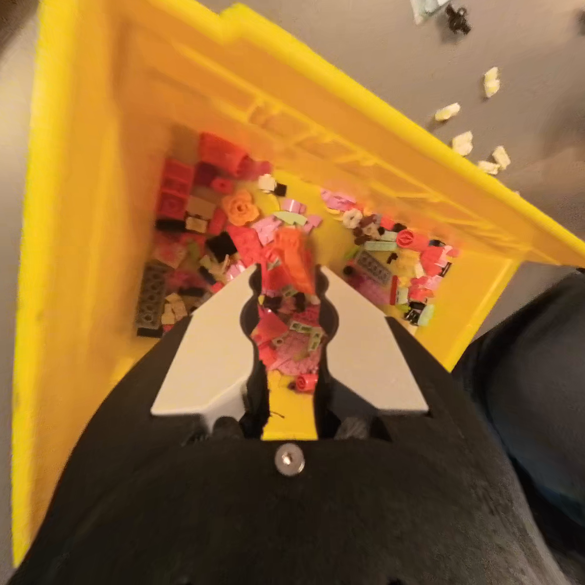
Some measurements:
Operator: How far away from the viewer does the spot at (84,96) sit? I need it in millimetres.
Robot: Approximately 62 mm.
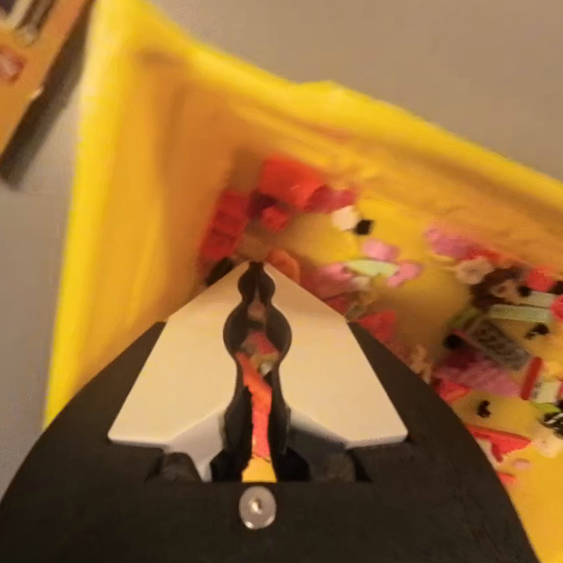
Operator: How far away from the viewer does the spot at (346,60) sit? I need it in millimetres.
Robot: Approximately 135 mm.
